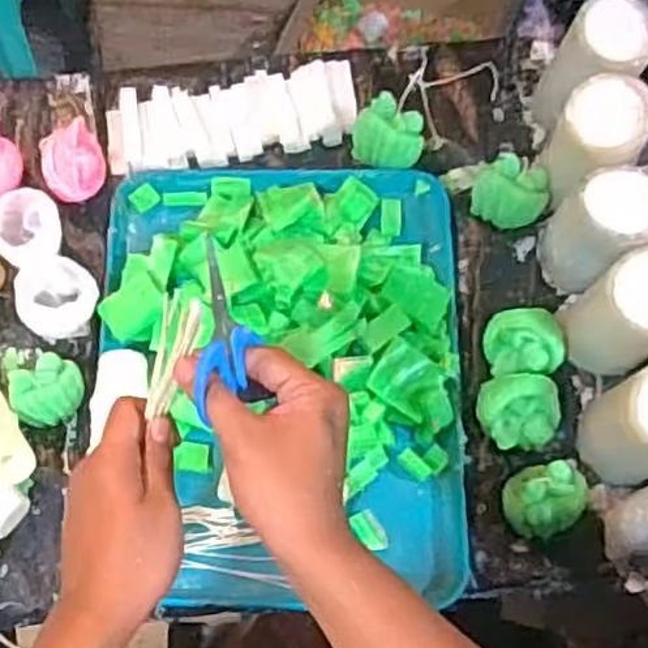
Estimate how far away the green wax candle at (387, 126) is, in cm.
84.1
